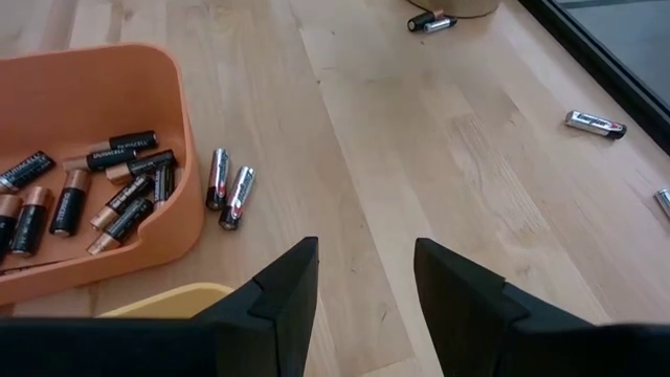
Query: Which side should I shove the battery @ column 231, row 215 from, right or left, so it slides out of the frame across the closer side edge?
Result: right
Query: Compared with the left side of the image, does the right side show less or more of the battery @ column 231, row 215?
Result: less
